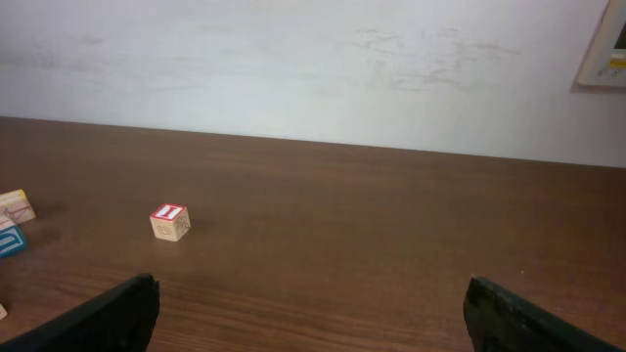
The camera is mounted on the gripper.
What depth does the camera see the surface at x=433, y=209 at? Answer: Roughly 43.4 centimeters.
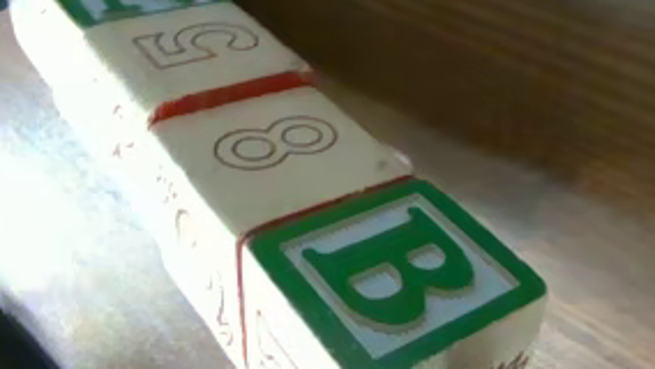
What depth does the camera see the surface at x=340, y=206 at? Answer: Roughly 10.7 centimeters.
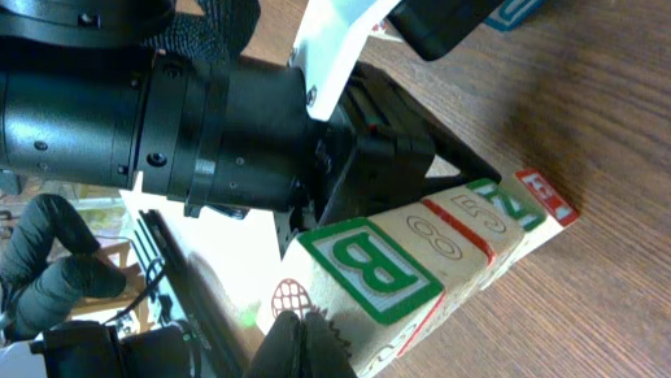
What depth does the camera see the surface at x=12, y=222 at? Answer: Roughly 172.6 centimeters.
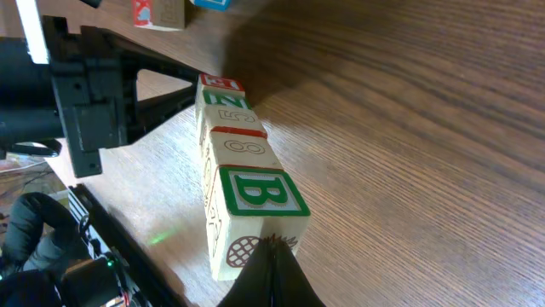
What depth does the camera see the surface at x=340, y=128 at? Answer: Roughly 17.1 centimeters.
